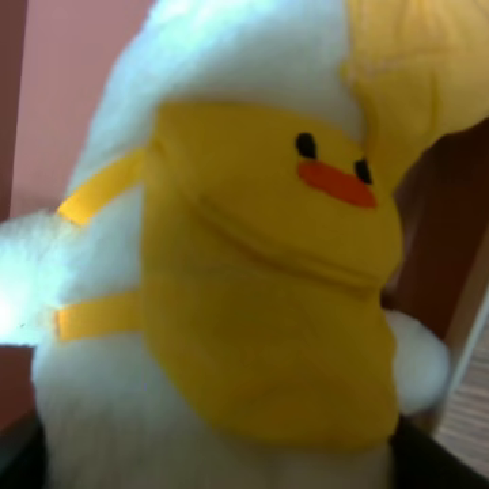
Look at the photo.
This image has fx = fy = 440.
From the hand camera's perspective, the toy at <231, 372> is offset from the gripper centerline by 0.029 m up.
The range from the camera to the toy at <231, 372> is 0.061 m.
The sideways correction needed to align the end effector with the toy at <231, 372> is 0.004 m to the right.
